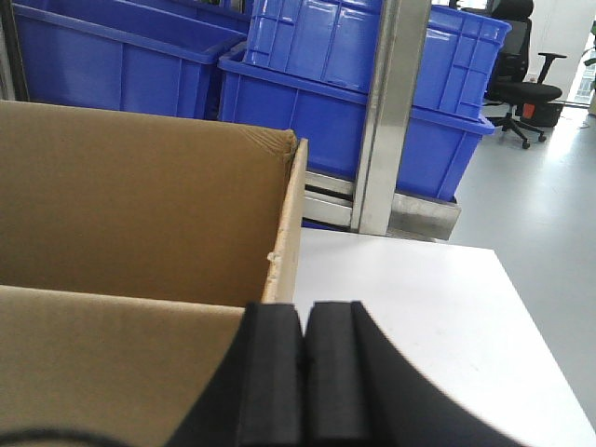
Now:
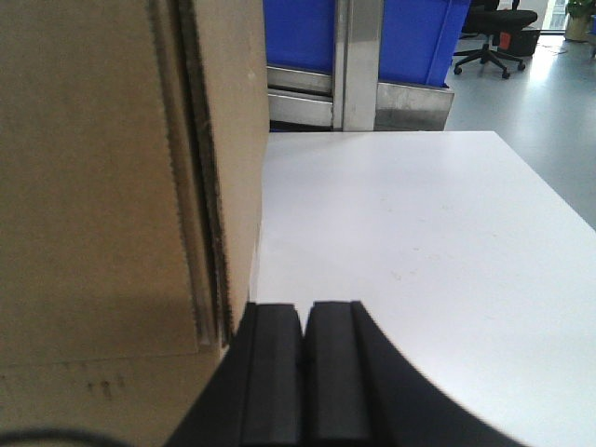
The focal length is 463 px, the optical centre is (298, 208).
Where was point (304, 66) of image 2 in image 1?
[331, 170]
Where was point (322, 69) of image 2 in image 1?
[347, 175]
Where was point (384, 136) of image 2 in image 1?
[393, 243]
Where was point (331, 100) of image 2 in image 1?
[352, 205]
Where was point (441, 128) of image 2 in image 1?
[448, 237]
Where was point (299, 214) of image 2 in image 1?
hidden
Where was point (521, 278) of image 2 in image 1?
[493, 418]
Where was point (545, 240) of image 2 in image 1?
[520, 380]
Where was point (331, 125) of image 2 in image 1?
[348, 225]
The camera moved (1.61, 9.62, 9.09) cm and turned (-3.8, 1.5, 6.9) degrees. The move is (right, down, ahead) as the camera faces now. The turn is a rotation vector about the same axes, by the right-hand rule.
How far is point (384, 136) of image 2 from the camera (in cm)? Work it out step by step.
Same point in image 1: (393, 243)
Lens distortion: small
Without the rotation = (393, 243) rotated by (3.8, -1.5, -6.9) degrees = (382, 201)
Disparity in y = 201 - 136 = 65 px
Pixels from centre = 201 - 208 = -7 px
Depth = (focal length * move down - pixels from centre * move ahead) / disparity = (463 * 9.62 - (-7) * 9.09) / 65 = (4454.06 - (-63.63)) / 65 = 4517.69 / 65 = 69.5 cm
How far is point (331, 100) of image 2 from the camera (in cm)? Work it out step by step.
Same point in image 1: (352, 205)
Lens distortion: small
Without the rotation = (352, 205) rotated by (3.8, -1.5, -6.9) degrees = (337, 169)
Disparity in y = 169 - 100 = 69 px
Pixels from centre = 169 - 208 = -39 px
Depth = (focal length * move down - pixels from centre * move ahead) / disparity = (463 * 9.62 - (-39) * 9.09) / 69 = (4454.06 - (-354.51)) / 69 = 4808.57 / 69 = 69.7 cm
